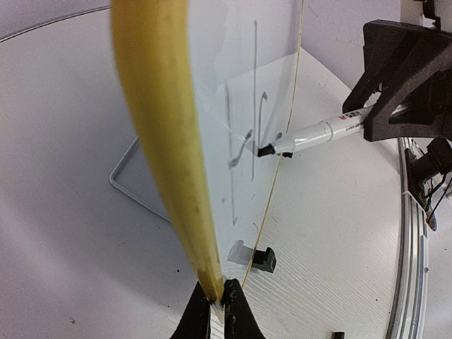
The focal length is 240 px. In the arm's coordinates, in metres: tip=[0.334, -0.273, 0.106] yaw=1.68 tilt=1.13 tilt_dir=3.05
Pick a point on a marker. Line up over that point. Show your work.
Marker: pixel (336, 127)
Going straight down, the gripper lands at: (171, 301)
Gap right in the image ≈ 0.031 m
Gap up in the image ≈ 0.056 m
Image right, in the arm's axes = (cos(yaw), sin(yaw)) = (cos(1.68), sin(1.68)) = (-0.109, 0.994)
Image up, in the arm's axes = (-sin(yaw), cos(yaw)) = (-0.994, -0.109)
Move = gap right * image right + gap up * image up = 0.031 * (-0.109, 0.994) + 0.056 * (-0.994, -0.109) = (-0.059, 0.025) m
Target = tip + move = (0.334, -0.273) + (-0.059, 0.025) = (0.275, -0.248) m
Distance to move = sqrt((-0.059)^2 + 0.025^2) = 0.064 m
Already lined up (within 0.02 m)? 0.064 >= 0.02, so no
